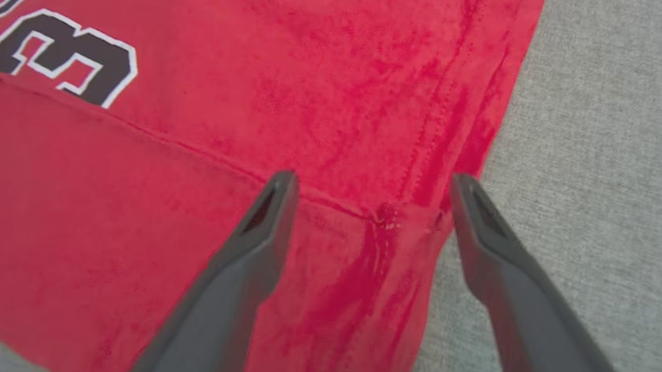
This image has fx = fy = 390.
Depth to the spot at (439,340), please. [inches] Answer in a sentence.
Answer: The spot at (439,340) is at a depth of 4.8 in.
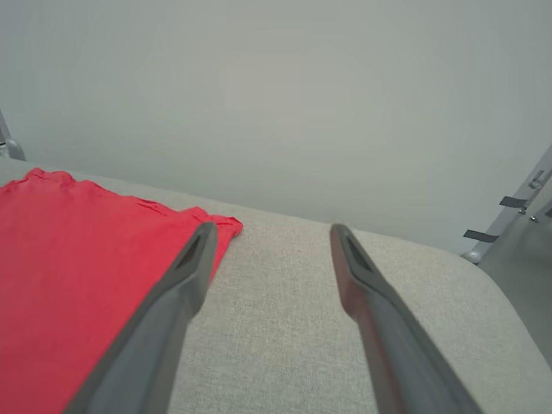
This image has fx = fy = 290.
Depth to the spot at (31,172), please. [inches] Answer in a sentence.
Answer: The spot at (31,172) is at a depth of 16.1 in.
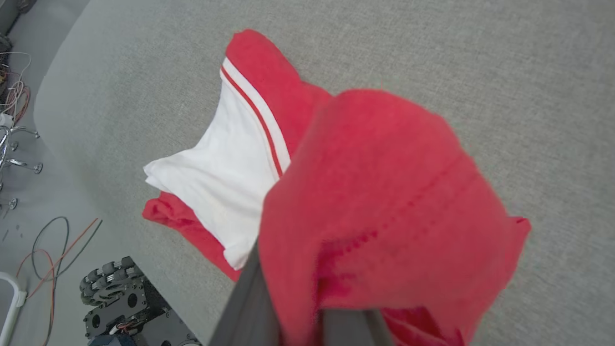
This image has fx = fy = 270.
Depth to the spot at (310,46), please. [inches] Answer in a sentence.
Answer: The spot at (310,46) is at a depth of 8.9 in.
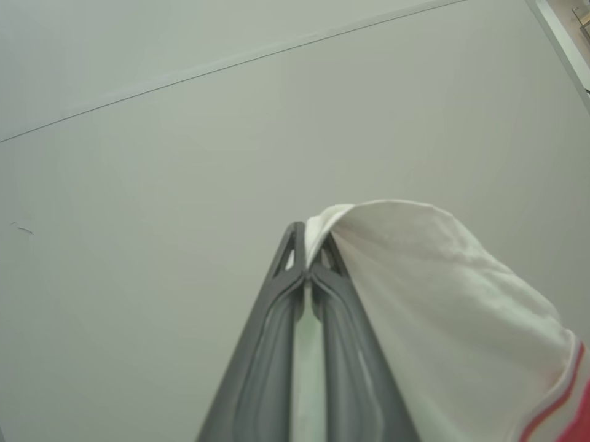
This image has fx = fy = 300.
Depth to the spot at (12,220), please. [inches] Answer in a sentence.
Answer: The spot at (12,220) is at a depth of 18.4 in.
